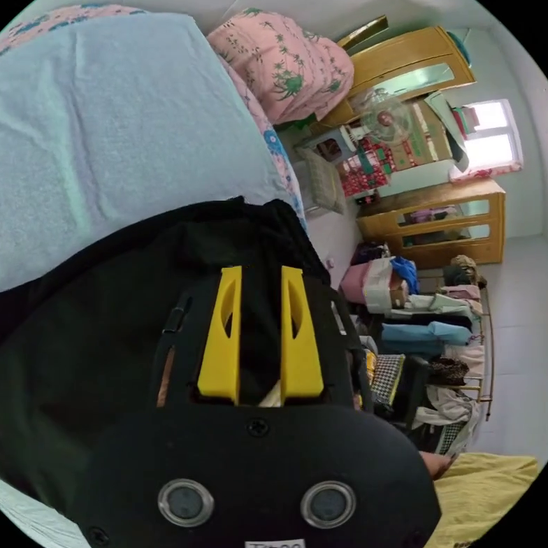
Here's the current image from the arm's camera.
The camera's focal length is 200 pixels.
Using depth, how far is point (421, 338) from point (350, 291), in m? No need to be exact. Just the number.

0.84

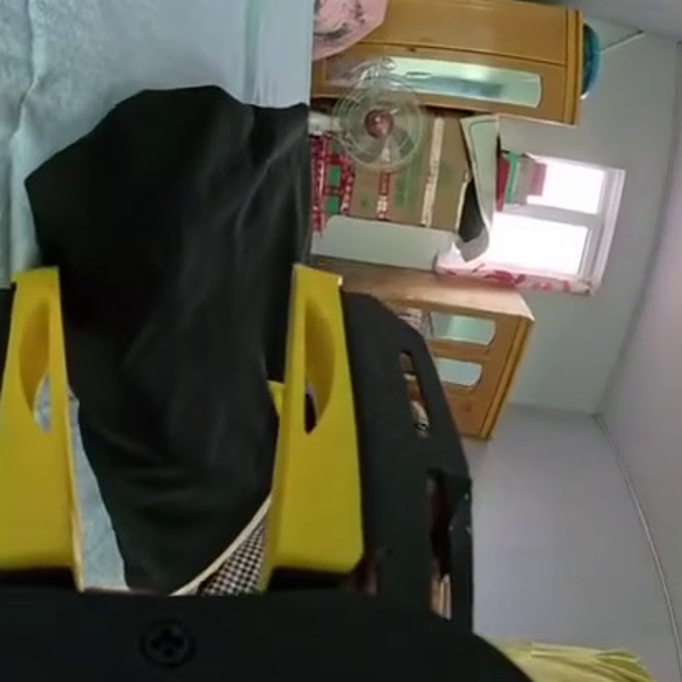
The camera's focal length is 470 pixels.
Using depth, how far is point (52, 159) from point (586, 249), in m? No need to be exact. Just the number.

3.96

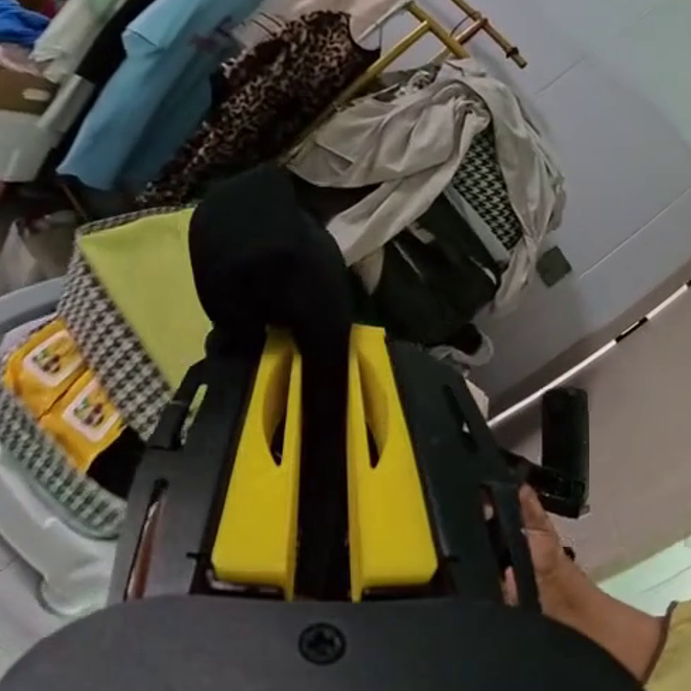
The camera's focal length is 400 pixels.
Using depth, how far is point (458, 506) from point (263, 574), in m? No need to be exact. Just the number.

0.04

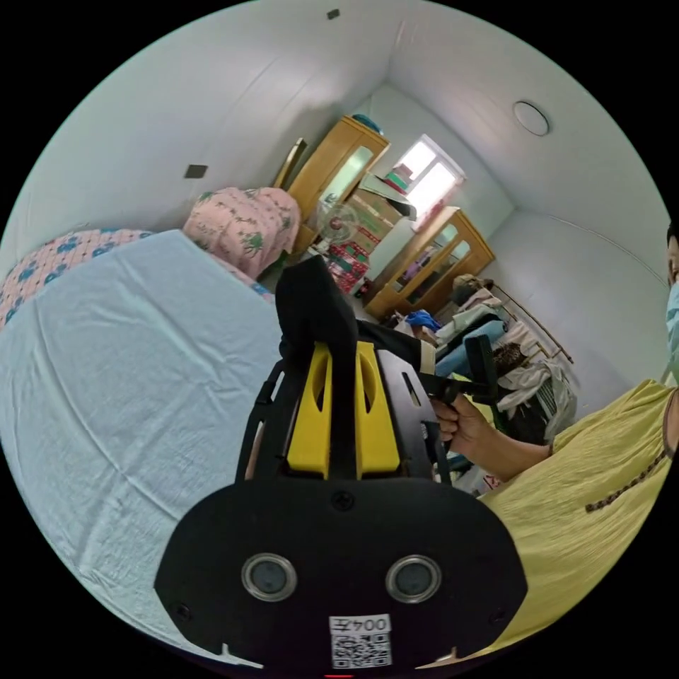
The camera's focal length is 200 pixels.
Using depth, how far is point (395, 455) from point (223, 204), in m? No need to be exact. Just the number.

1.48

